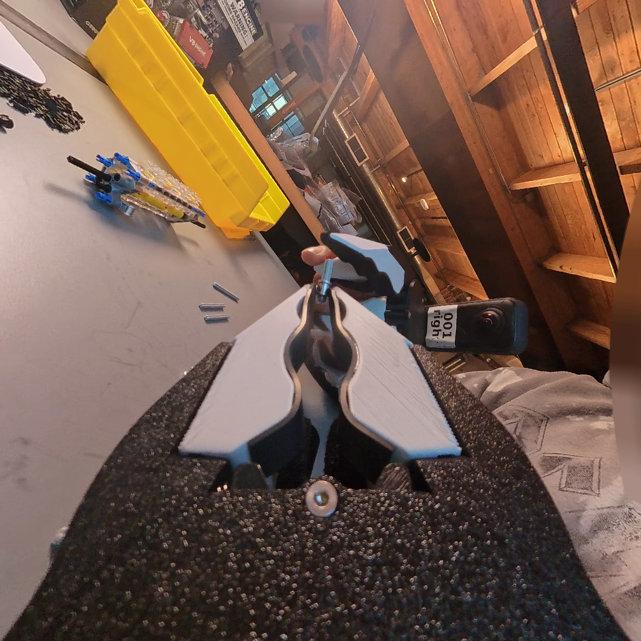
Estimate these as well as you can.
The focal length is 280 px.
**Question:** Is the camera more than 2 m away from point x=443, y=189? Reply YES or NO.
**Answer:** YES

**Question:** How far does the partly built model at x=146, y=189 lie from the point of view of this shot in m? Tell me briefly.
**Answer:** Approximately 0.24 m.

**Question:** Depth of point x=420, y=119 from the viewer in m? Tell me briefly.
**Answer:** 3.48 m from the camera.

**Question:** how much behind point x=317, y=294 is point x=535, y=293
[m] Tell me briefly.
**Answer:** Close to 3.92 m.

**Question:** Depth estimate for point x=636, y=77, please. [m] Tell me briefly.
**Answer:** Around 2.10 m.

**Question:** What's the range from the camera to point x=547, y=322 in m? Answer in a sentence.
**Answer:** Its depth is about 4.19 m.

**Question:** Checking: how far is point x=54, y=476 from my camera right now in m? Answer in a sentence.
**Answer:** Its depth is about 0.10 m.

